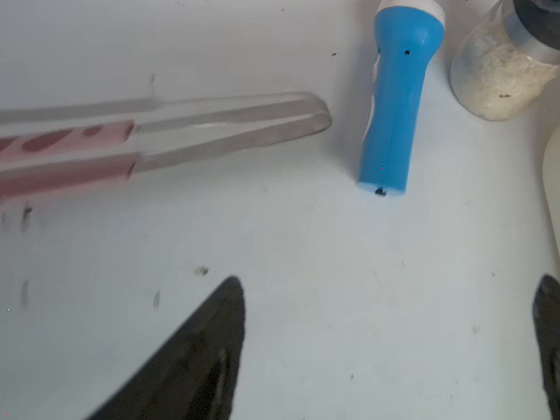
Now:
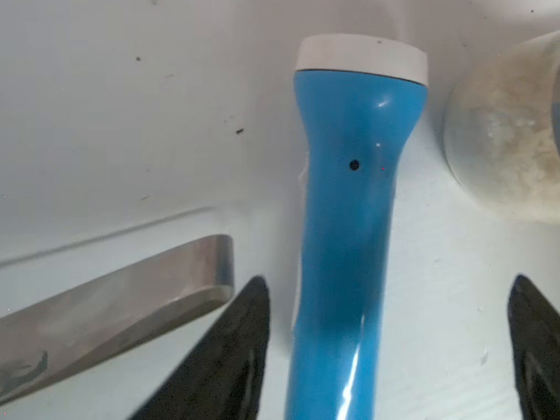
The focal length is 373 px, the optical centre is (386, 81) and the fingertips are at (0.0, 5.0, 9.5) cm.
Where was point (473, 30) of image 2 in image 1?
[469, 21]
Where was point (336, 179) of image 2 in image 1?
[396, 59]
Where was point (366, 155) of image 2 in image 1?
[413, 48]
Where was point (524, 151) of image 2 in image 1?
[493, 53]
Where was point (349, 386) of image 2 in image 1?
[397, 153]
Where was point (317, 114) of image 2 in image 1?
[388, 29]
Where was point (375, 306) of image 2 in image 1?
[411, 120]
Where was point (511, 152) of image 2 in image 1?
[486, 53]
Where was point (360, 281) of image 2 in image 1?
[405, 105]
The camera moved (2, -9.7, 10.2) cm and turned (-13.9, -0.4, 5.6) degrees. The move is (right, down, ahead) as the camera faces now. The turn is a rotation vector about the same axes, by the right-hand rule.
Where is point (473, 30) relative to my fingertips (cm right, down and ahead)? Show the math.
Same point in image 1: (469, 21)
Lens distortion: small
Without the rotation = (469, 21) rotated by (13.9, 0.4, -5.6) degrees = (467, -87)
Parallax in y = -87 - 30 = -117 px
Pixels from centre = -87 - 81 = -168 px
Depth = (focal length × move down - pixels from centre × move ahead) / parallax = (373 × (-9.7) - (-168) × 10.2) / (-117) = (-3618.1 - (-1713.6)) / (-117) = -1904.5 / (-117) = 16.3 cm
Right of the camera = (x - centre x) × depth / focal length = (473 - 386) × 16.3 / 373 = 3.8 cm
Down from the camera = (y - centre y) × depth / focal length = (30 - 81) × 16.3 / 373 = -2.2 cm
Offset = (right, down, depth) - fingertips = (3.8, -2.2, 16.3) - (0.0, 5.0, 9.5) = (3.8, -7.2, 6.8) cm
Is that point where the fingertips would close? no
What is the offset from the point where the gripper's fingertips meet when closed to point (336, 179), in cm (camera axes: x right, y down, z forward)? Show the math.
Same point in image 1: (396, 59)
Lens distortion: small
Without the rotation = (396, 59) rotated by (13.9, 0.4, -5.6) degrees = (392, -36)
Parallax in y = -36 - 179 = -215 px
Pixels from centre = -36 - 81 = -117 px
Depth = (focal length × move down - pixels from centre × move ahead) / parallax = (373 × (-9.7) - (-117) × 10.2) / (-215) = (-3618.1 - (-1193.4)) / (-215) = -2424.7 / (-215) = 11.3 cm
Right of the camera ≈ -1.5 cm
Down from the camera ≈ 2.8 cm
Offset = (right, down, depth) - fingertips = (-1.5, 2.8, 11.3) - (0.0, 5.0, 9.5) = (-1.5, -2.2, 1.8) cm
Is that point where the fingertips would close? no
